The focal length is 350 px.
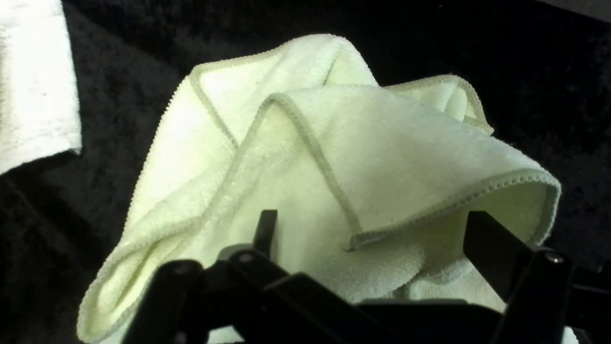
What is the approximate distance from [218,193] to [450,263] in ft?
0.393

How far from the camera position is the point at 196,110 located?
206 millimetres

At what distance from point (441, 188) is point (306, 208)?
2.71 inches

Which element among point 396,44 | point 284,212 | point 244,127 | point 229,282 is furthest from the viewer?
point 396,44

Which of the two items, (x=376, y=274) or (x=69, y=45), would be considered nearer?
(x=376, y=274)

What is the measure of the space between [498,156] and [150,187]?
170 millimetres

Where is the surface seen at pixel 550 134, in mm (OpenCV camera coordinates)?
(160, -26, 230)

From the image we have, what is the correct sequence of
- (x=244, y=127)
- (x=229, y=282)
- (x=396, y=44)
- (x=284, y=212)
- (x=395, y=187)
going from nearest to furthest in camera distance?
(x=229, y=282) → (x=395, y=187) → (x=284, y=212) → (x=244, y=127) → (x=396, y=44)

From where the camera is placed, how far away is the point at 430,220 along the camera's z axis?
149 mm

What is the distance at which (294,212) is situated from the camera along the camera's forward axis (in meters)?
0.182

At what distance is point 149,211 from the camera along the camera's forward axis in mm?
176

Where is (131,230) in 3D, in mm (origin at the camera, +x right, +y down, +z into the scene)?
(-86, 28, 172)

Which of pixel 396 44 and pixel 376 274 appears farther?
pixel 396 44

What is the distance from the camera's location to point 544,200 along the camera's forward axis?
13.7 cm

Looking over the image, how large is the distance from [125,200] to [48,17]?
0.406 ft

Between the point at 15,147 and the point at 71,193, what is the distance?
37 millimetres

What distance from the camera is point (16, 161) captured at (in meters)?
0.189

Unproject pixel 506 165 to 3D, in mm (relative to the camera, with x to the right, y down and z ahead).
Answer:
(76, -3, 133)

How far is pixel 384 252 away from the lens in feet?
0.562

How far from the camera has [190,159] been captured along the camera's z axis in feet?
0.646

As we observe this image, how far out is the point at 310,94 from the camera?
0.614 feet

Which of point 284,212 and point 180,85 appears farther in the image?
point 180,85

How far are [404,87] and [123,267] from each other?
187 mm
